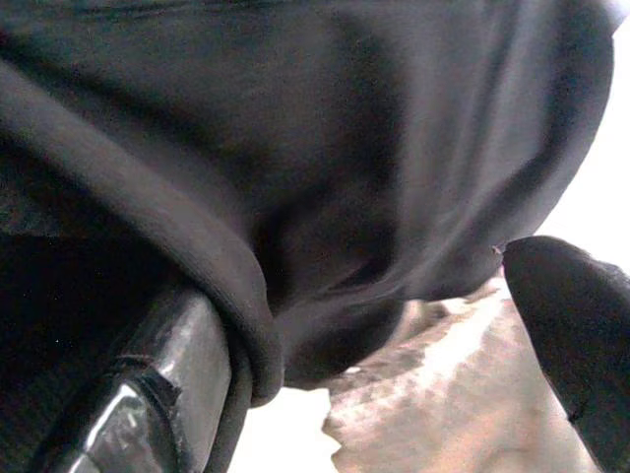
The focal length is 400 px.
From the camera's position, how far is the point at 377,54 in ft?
0.263

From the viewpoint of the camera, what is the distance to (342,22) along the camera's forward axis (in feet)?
0.245

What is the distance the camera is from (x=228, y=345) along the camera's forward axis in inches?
3.03

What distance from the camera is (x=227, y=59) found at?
0.073 m

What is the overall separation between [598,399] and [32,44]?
0.372 ft

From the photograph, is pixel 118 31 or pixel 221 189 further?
pixel 221 189

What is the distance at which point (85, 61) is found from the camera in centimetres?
6.6

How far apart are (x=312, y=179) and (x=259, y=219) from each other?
0.054 ft

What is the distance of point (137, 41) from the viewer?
0.067 m

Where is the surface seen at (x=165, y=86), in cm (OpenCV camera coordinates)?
(-2.7, -2.7, 7.2)

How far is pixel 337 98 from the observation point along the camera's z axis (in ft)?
0.274

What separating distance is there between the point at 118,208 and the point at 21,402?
4.6 centimetres

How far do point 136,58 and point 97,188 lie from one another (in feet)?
0.081

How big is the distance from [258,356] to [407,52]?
7.0 cm

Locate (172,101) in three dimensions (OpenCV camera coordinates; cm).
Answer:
(-2.7, -2.5, 7.4)

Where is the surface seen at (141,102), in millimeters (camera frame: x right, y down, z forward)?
(-32, -24, 73)

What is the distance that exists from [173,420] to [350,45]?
0.073 meters

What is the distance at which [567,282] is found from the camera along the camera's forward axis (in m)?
0.079

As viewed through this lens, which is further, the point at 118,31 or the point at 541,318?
the point at 541,318

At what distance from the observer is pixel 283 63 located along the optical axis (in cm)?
7.7

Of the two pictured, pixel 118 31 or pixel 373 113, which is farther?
pixel 373 113
